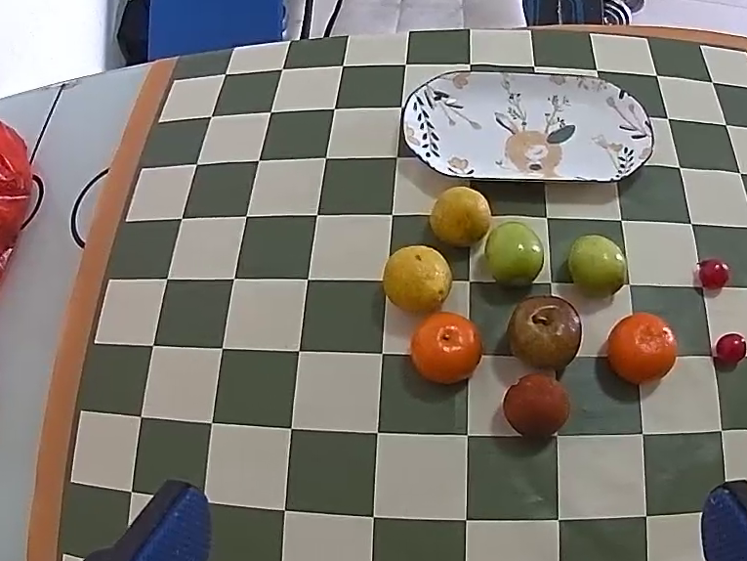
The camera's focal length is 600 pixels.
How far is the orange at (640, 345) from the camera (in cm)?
53.8
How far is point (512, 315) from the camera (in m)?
0.525
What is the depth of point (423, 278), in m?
0.527
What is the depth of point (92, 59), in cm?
101.4
